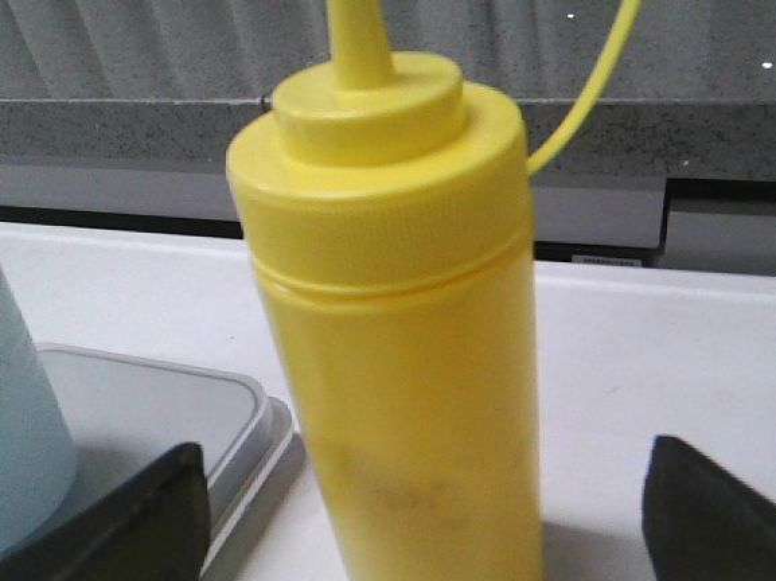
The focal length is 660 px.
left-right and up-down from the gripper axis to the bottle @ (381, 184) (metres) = left: 0.010 / up: 0.051
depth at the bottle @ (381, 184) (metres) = 0.109
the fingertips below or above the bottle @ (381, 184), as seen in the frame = below
